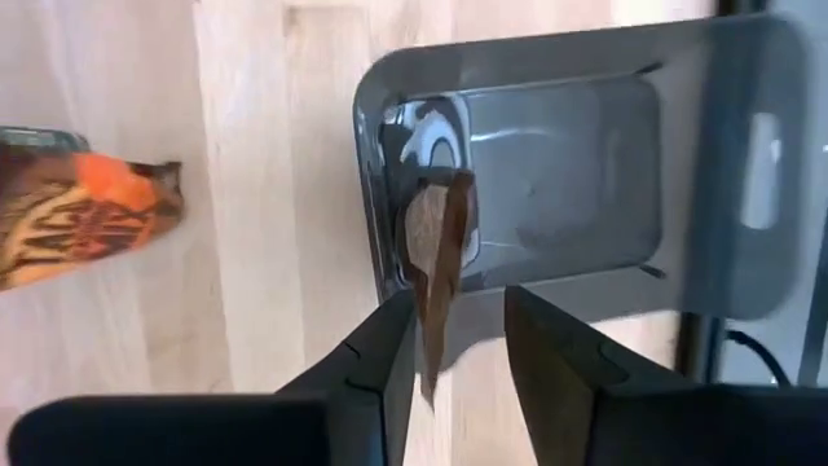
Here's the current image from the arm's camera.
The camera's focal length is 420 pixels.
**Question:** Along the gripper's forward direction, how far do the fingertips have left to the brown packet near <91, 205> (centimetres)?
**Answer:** Around 6.5 centimetres to go.

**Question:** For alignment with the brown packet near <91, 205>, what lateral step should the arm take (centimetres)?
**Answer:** Close to 14.2 centimetres to the left.

